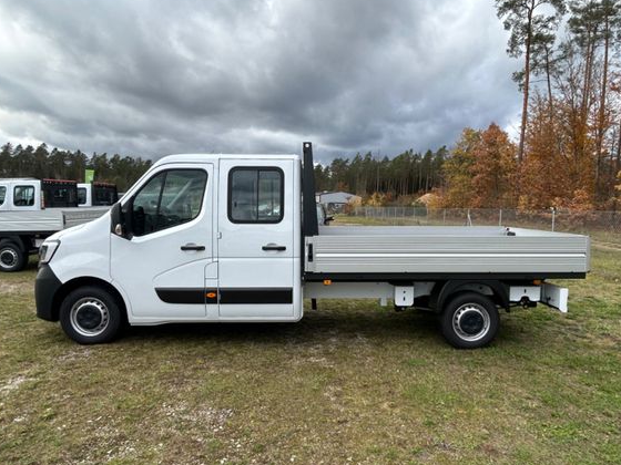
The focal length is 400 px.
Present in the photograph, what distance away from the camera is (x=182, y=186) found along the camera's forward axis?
4727 mm

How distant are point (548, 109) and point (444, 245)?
1028 inches

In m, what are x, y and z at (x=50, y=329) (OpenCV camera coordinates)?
(-3.66, 1.37, 5.69)

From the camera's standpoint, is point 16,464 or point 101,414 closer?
point 16,464

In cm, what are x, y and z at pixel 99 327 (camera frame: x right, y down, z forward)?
(-263, 118, 502)

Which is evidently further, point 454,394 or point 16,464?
point 454,394

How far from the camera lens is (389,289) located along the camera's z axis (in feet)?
16.6

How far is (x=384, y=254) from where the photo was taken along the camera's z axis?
4644 mm

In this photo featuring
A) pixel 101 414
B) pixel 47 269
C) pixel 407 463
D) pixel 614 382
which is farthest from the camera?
pixel 47 269

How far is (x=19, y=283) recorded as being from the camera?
29.2 feet

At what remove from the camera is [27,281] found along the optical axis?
913 cm

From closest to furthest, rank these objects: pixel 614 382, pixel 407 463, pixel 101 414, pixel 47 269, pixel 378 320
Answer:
pixel 407 463 → pixel 101 414 → pixel 614 382 → pixel 47 269 → pixel 378 320

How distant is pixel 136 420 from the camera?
3394 millimetres

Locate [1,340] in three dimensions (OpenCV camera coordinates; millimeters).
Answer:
(-4018, 1408, 5271)

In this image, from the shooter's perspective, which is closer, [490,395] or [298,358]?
[490,395]

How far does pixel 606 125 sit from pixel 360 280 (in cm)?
2601

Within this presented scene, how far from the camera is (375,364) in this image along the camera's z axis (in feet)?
14.9

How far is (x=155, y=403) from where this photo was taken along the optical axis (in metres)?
3.67

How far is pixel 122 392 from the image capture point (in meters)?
3.87

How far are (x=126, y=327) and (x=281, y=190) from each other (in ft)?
9.92

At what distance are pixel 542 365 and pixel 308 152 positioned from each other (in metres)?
3.73

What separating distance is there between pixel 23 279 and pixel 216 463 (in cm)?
887

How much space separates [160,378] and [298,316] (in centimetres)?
165
